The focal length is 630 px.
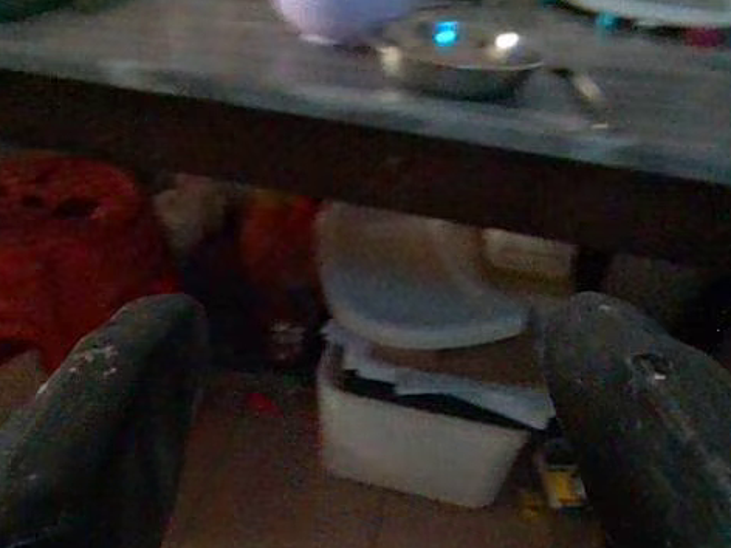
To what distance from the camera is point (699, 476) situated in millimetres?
63

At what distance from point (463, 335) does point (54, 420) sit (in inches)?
33.09

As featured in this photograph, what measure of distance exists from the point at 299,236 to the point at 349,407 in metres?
0.29

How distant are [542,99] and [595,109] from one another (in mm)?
38

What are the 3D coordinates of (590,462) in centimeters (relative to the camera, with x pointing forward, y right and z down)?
(8.4, 3.0, 2.5)

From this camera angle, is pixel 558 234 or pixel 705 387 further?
pixel 558 234

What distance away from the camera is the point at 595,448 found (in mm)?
82

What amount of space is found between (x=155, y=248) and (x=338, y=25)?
43.3 centimetres

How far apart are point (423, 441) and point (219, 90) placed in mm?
615

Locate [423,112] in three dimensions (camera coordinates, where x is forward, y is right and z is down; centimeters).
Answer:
(44.2, 3.9, -11.1)

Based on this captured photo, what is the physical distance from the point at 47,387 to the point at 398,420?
0.85 meters

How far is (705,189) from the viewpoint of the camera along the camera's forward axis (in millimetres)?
446

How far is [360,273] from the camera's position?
3.091 ft

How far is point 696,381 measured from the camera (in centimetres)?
7.3

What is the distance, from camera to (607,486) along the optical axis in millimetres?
78

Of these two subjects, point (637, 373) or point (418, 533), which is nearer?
point (637, 373)

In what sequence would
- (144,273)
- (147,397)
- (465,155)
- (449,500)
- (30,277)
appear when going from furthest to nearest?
(449,500) > (144,273) > (30,277) > (465,155) > (147,397)

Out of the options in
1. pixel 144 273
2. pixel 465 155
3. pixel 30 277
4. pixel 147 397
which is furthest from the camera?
pixel 144 273

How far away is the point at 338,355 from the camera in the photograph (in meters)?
0.93

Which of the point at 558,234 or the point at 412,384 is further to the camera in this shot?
the point at 412,384

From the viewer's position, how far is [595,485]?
8.3cm

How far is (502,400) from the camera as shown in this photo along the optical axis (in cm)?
87.8

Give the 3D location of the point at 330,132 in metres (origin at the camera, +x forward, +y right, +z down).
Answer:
(0.461, -0.026, -0.102)
